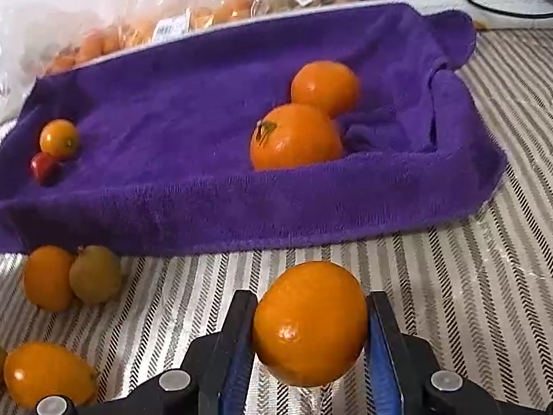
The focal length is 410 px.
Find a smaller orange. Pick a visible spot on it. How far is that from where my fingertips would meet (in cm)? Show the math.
Where the fingertips would meet: at (314, 311), depth ~ 12.9 cm
Smaller orange: at (309, 321), depth ~ 9.6 cm
Forward = object depth - fingertip depth = 9.6 - 12.9 = -3.3 cm
Right of the fingertips ~ -0.1 cm
Down from the fingertips ~ -0.7 cm
Straight-line distance = sqrt(forward**2 + right**2 + down**2) = sqrt((-3.3)**2 + (-0.1)**2 + (-0.7)**2) = 3.4 cm
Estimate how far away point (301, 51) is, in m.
0.315
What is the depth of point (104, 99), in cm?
34.7
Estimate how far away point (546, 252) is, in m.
0.151
